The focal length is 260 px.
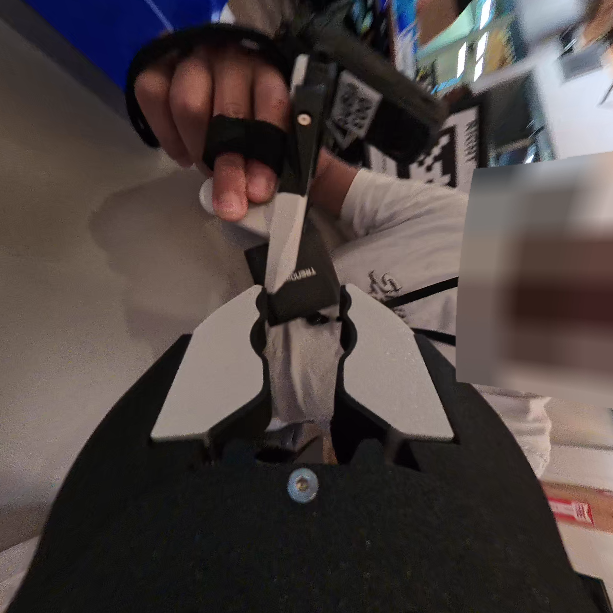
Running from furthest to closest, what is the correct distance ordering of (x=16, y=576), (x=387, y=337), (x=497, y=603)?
(x=16, y=576)
(x=387, y=337)
(x=497, y=603)

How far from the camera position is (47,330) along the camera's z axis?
0.673 feet

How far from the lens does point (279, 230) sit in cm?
13.9

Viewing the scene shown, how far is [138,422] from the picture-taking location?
0.064 meters

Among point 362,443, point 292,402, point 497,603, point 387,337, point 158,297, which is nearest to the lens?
point 497,603

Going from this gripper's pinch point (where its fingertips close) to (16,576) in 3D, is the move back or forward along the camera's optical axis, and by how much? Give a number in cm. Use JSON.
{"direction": "forward", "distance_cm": 3.4}

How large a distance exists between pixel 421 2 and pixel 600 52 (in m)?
2.822

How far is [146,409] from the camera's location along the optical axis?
6.7cm

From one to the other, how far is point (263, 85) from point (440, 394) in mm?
179

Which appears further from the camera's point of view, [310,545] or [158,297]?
[158,297]

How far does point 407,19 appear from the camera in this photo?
226.3 centimetres

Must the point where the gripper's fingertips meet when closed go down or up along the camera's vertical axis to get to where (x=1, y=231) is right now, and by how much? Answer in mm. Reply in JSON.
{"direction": "up", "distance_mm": 45}

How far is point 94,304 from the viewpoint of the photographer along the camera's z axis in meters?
0.235

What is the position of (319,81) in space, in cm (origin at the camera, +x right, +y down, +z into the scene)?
(0.7, -12.2, 13.9)

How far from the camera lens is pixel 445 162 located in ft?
2.223

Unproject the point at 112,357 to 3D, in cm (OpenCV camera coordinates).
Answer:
(-18.4, 4.9, 24.4)

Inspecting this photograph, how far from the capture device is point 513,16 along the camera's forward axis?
3.502 m

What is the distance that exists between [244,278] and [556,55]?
5568mm

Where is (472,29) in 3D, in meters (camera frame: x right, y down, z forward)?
(2.361, -3.938, 3.661)

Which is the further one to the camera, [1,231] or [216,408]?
[1,231]

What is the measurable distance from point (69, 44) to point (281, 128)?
265 millimetres

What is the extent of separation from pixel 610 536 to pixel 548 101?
4979 millimetres

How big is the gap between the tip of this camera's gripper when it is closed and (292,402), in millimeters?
434

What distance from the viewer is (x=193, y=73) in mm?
138

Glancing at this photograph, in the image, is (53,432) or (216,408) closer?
(216,408)

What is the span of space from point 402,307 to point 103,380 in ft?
1.361

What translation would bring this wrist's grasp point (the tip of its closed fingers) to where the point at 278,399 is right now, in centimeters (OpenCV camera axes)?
(-5.7, 20.6, 40.2)
